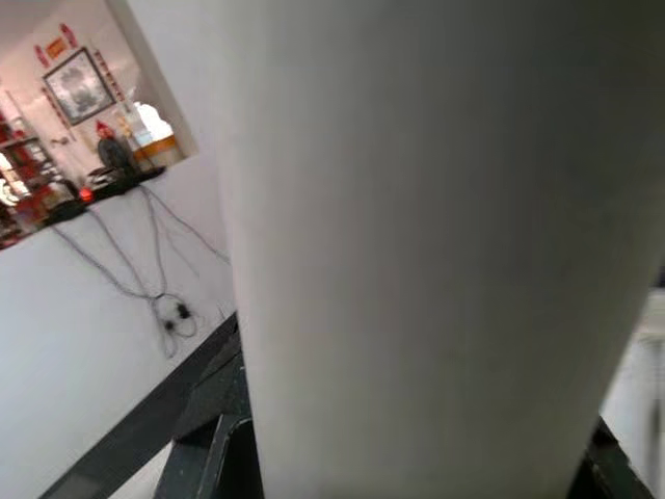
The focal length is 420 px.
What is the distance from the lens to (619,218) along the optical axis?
0.140 ft

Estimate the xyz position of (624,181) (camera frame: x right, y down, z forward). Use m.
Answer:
(0.029, -0.006, 0.041)

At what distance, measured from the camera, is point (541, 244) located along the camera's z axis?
0.043 meters

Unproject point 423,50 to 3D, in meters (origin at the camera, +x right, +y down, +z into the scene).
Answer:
(0.008, -0.018, 0.038)

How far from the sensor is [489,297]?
0.045 metres

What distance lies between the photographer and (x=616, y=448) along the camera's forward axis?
2.51 inches

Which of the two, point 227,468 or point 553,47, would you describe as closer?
point 553,47

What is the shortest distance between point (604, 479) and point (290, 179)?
0.061 meters

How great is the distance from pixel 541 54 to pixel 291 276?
34 millimetres

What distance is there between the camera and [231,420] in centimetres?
6.3

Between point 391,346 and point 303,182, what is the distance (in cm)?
2.1

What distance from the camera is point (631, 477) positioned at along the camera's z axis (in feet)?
0.198

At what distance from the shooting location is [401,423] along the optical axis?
5.4cm

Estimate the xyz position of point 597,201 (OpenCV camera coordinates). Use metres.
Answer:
(0.026, -0.004, 0.041)

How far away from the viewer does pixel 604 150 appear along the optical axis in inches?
1.55

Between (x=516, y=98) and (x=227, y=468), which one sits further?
(x=227, y=468)

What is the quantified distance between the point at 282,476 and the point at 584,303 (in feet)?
0.156

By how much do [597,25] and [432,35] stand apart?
0.014m

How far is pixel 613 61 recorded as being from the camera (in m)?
0.037
